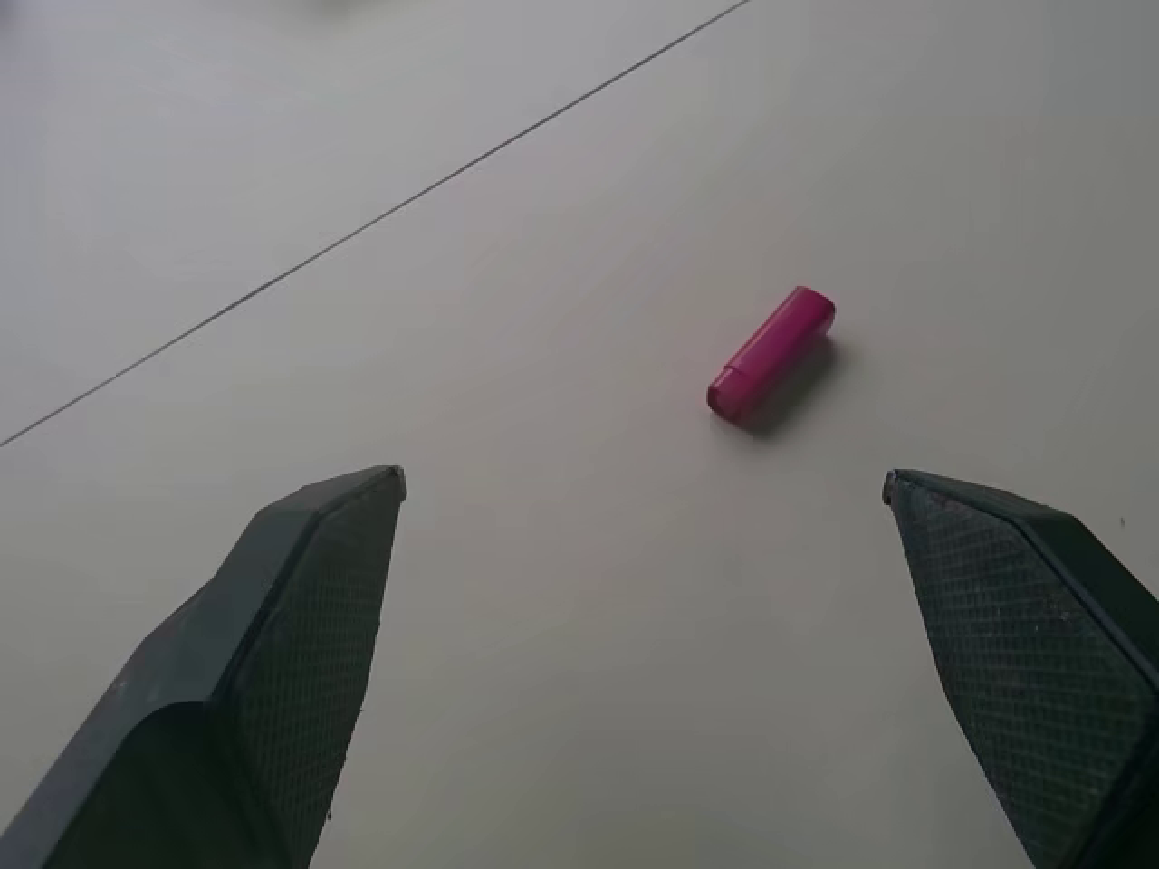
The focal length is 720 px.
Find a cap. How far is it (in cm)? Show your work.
Location: (772, 355)
Opposite edges: (715, 413), (825, 295)
Span in pixels = sqrt((825 - 715)^2 + (413 - 295)^2) = 161 px
Physical span: about 3.5 cm
Depth = focal length * physical span / span in pixels = 720 * 3.5 / 161 = 15.7 cm
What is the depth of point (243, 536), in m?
0.069
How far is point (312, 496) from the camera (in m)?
0.077
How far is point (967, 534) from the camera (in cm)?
8.1
